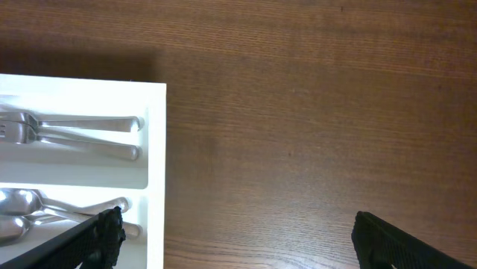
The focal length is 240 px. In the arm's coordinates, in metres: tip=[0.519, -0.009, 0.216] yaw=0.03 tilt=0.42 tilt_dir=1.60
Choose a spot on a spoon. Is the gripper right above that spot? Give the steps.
Spoon: at (20, 201)
Going straight down, the gripper lands at: (237, 160)
Offset right in the picture ≈ -0.271 m
Offset up in the picture ≈ -0.052 m
Picture right, in the arm's axes = (cos(yaw), sin(yaw)) = (cos(0.03), sin(0.03)) = (1.000, 0.030)
Picture up, in the arm's axes = (-sin(yaw), cos(yaw)) = (-0.030, 1.000)
Move = offset right × picture right + offset up × picture up = -0.271 × (1.000, 0.030) + (-0.052) × (-0.030, 1.000) = (-0.269, -0.060) m
Target = tip + move = (0.519, -0.009) + (-0.269, -0.060) = (0.250, -0.069) m
Length of the move = √((-0.269)² + (-0.060)²) = 0.276 m
Lined up (within 0.02 m)? 0.276 ≥ 0.02, so no
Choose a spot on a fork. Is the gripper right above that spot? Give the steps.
Fork: at (17, 133)
Going straight down, the gripper lands at: (237, 160)
Offset right in the picture ≈ -0.271 m
Offset up in the picture ≈ 0.033 m
Picture right, in the arm's axes = (cos(yaw), sin(yaw)) = (cos(0.03), sin(0.03)) = (1.000, 0.030)
Picture up, in the arm's axes = (-sin(yaw), cos(yaw)) = (-0.030, 1.000)
Move = offset right × picture right + offset up × picture up = -0.271 × (1.000, 0.030) + 0.033 × (-0.030, 1.000) = (-0.272, 0.025) m
Target = tip + move = (0.519, -0.009) + (-0.272, 0.025) = (0.247, 0.016) m
Length of the move = √((-0.272)² + 0.025²) = 0.273 m
Lined up (within 0.02 m)? 0.273 ≥ 0.02, so no
